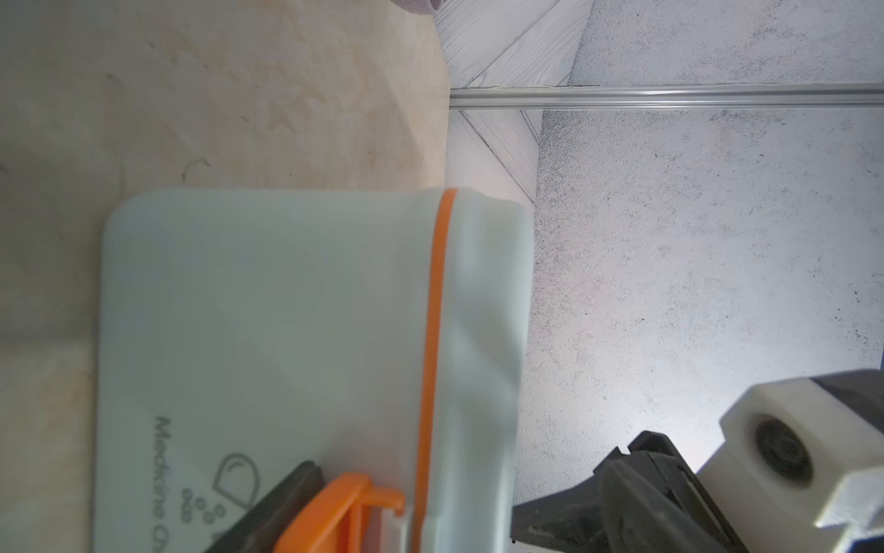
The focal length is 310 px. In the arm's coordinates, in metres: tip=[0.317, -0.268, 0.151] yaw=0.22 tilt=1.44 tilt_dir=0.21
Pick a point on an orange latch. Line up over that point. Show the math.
Orange latch: pixel (329, 526)
Going straight down, the gripper lands at: (242, 440)
Error right in the image ≈ -0.025 m (measured in the arm's xy plane; from this camera angle, the point appears right of the landing spot)
Error up in the image ≈ 0.010 m (measured in the arm's xy plane; from this camera angle, the point appears below the landing spot)
Image right, in the arm's axes = (cos(yaw), sin(yaw)) = (cos(0.22), sin(0.22)) = (0.976, 0.218)
Image up, in the arm's axes = (-sin(yaw), cos(yaw)) = (-0.218, 0.976)
Move = error right · image right + error up · image up = -0.025 · (0.976, 0.218) + 0.010 · (-0.218, 0.976) = (-0.027, 0.004) m
New position = tip + move = (0.317, -0.268) + (-0.027, 0.004) = (0.290, -0.264) m
Distance to move = √((-0.027)² + 0.004²) = 0.027 m
Already lined up (within 0.02 m)? 0.027 ≥ 0.02, so no
